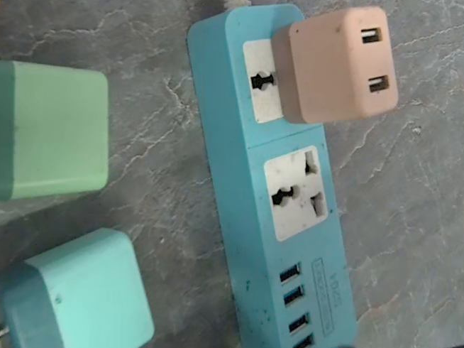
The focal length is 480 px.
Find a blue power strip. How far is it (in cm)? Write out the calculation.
Location: (268, 160)
Opposite edges: (216, 201), (332, 180)
Apparent size = sqrt((332 - 216)**2 + (201 - 180)**2) = 118 px
Physical size ~ 5.6 cm
Depth = focal length * physical size / apparent size = 480 * 5.6 / 118 = 22.8 cm
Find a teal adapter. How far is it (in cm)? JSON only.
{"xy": [69, 302], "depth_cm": 15.7}
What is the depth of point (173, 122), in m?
0.216
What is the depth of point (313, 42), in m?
0.188
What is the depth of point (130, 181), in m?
0.201
